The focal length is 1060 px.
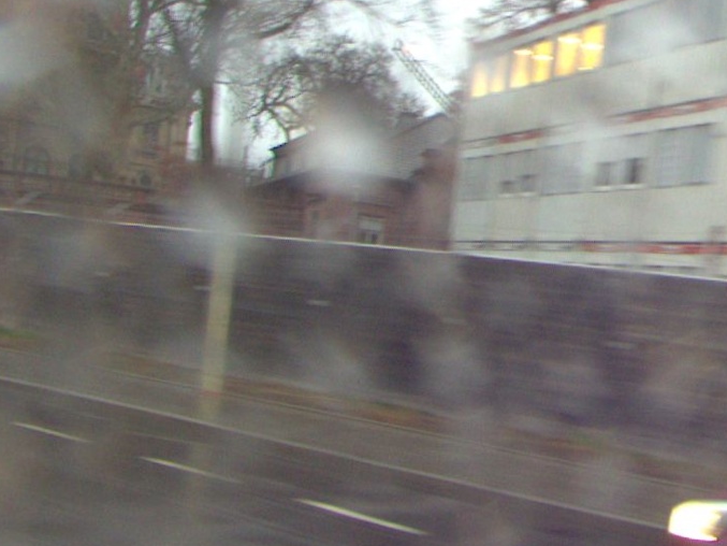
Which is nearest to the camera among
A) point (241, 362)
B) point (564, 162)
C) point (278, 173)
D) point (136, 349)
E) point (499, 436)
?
point (499, 436)

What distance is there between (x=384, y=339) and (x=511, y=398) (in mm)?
2228

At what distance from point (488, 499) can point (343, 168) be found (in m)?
41.7

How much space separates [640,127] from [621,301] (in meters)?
11.7

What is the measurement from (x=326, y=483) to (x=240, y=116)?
6062 mm

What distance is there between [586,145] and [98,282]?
1159 cm

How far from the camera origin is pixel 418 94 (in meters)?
26.2

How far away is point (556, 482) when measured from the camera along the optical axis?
959 centimetres

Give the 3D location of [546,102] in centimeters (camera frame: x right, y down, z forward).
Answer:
(461, -420, 2703)

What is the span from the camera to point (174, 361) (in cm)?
1758

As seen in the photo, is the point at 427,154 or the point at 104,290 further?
the point at 427,154

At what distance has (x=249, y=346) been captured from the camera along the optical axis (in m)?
16.5

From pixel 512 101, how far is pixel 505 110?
1.24 feet

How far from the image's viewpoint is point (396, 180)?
5076cm

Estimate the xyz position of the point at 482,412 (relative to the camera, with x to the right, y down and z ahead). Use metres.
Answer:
(1.48, 1.68, 13.36)

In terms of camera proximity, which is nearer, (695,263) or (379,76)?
(695,263)

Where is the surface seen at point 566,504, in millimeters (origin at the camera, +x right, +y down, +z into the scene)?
(1664, 1864, 8673)

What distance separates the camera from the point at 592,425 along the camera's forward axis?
1219 centimetres

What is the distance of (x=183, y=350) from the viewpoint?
57.6 ft

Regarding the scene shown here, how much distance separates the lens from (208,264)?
1728 cm

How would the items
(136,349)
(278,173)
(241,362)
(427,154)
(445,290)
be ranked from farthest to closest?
(278,173), (427,154), (136,349), (241,362), (445,290)

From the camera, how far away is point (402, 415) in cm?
1332
